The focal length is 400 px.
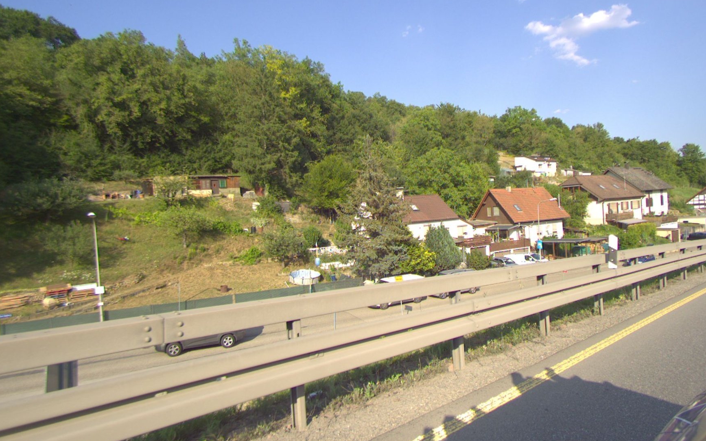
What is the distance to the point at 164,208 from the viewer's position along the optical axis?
46886 mm

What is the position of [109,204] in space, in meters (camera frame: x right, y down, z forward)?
(-26.57, -1.69, 44.81)

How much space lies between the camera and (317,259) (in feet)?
133

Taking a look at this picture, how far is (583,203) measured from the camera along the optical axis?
5606 centimetres

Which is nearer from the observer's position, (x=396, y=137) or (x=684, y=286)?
(x=684, y=286)

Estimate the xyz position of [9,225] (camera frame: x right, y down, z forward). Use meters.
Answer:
(-30.72, 0.45, 36.97)

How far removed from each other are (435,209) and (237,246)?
22.8 m

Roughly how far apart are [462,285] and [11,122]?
5590 centimetres

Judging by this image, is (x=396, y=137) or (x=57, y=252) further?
(x=396, y=137)

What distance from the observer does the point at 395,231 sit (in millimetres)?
32986

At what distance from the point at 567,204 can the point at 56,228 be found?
62338 millimetres

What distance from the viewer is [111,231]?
38031 mm

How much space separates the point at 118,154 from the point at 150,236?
62.6 feet

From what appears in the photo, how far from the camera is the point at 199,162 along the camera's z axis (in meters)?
59.7

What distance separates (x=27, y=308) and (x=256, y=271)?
17.2 meters

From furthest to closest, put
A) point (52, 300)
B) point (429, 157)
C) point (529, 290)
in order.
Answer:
point (429, 157) → point (529, 290) → point (52, 300)

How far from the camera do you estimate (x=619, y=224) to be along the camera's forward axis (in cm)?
5378

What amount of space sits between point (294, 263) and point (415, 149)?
44305mm

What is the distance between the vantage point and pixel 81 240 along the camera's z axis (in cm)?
3298

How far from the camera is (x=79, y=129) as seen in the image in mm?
53550

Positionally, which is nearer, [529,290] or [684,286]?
[684,286]

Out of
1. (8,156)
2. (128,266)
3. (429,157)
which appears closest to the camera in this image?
(128,266)

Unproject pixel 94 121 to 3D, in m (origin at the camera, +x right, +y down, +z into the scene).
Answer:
(-33.73, -12.47, 53.41)
